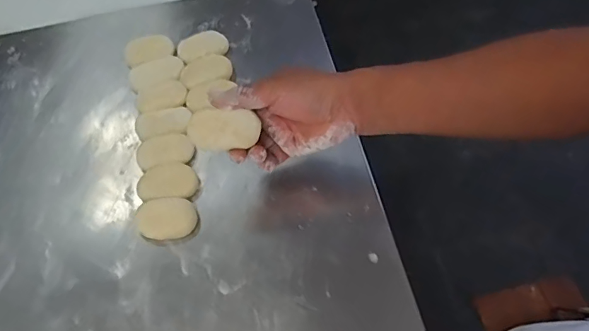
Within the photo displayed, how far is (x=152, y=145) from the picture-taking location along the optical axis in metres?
0.55

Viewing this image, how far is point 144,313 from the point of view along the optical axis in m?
0.47

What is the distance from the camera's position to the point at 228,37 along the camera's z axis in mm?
651

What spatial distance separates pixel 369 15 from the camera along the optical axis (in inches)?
84.70

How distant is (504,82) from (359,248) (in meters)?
0.22

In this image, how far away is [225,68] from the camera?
1.997 feet

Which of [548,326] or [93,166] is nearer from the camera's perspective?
[548,326]

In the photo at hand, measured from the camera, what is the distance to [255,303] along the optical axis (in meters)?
0.47

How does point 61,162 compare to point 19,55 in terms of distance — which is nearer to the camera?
point 61,162

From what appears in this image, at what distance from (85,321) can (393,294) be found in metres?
0.31

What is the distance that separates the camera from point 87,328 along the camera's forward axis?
0.47 metres

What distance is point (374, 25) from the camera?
218.0 centimetres

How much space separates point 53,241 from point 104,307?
9.9 cm

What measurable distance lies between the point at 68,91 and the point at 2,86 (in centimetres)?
9.0

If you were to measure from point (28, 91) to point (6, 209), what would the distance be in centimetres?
17.1

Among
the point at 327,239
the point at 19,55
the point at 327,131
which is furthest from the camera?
the point at 19,55

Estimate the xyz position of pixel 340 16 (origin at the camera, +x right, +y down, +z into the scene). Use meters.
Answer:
(0.211, -0.687, 2.141)

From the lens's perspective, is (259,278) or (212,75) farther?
(212,75)

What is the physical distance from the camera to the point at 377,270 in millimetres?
482

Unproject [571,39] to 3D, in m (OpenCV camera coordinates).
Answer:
(0.238, -0.108, 0.398)

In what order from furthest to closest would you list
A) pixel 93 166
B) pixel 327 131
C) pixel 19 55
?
pixel 19 55
pixel 93 166
pixel 327 131

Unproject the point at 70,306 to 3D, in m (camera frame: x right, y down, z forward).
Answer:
(-0.230, 0.145, 0.476)

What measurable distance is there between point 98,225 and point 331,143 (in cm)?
27.5
